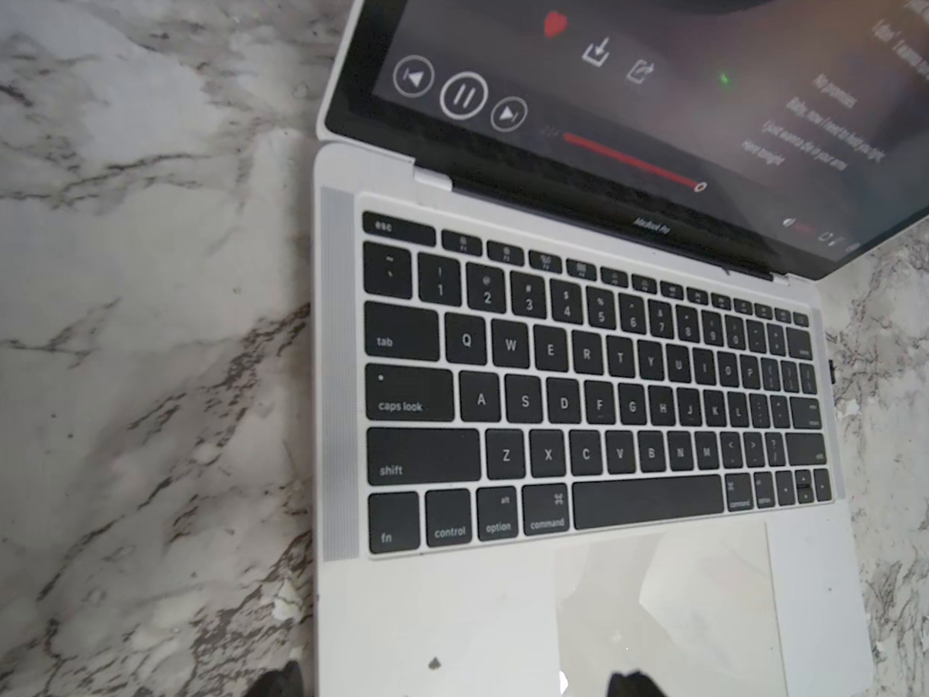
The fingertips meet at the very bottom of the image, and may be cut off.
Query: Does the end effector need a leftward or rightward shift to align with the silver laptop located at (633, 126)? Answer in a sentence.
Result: To grasp the silver laptop located at (633, 126), the jaws have to slide right.
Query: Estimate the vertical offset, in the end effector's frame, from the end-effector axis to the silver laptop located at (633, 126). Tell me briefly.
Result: It's 0.087 meters up.
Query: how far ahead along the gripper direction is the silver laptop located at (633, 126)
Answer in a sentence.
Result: The axial distance from the jaws to the silver laptop located at (633, 126) is 0.126 meters.
